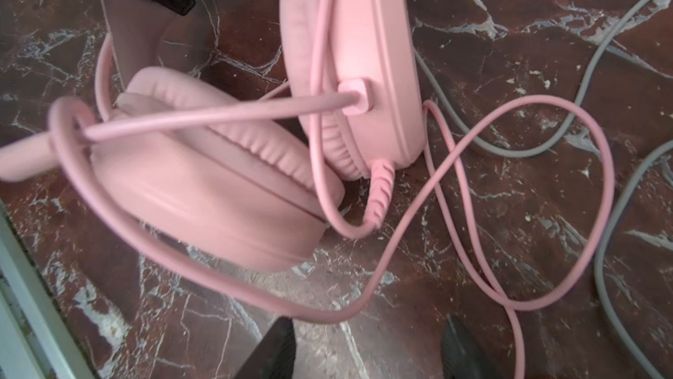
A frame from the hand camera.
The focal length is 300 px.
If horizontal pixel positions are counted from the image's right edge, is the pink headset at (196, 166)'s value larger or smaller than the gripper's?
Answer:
larger
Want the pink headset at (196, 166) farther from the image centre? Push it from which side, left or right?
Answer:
right
